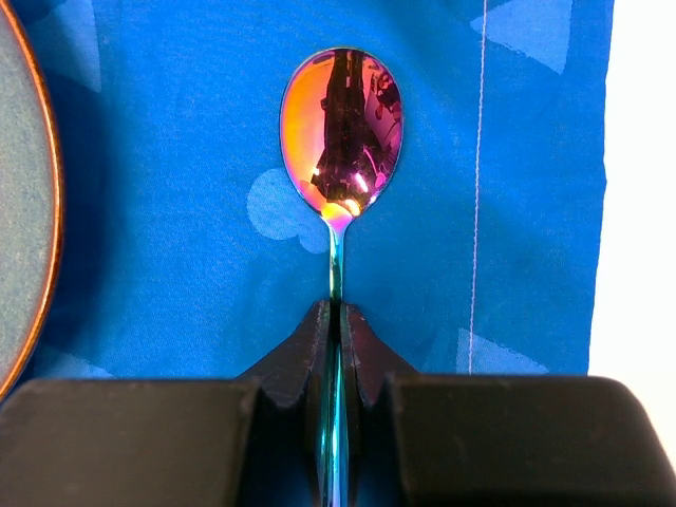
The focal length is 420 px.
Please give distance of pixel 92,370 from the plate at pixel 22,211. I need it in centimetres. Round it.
6 centimetres

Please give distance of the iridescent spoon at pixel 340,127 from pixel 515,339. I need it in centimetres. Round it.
10 centimetres

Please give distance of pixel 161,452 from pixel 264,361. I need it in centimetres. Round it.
6 centimetres

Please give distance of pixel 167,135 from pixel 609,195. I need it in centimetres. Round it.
16 centimetres

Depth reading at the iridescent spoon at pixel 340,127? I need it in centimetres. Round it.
13 centimetres

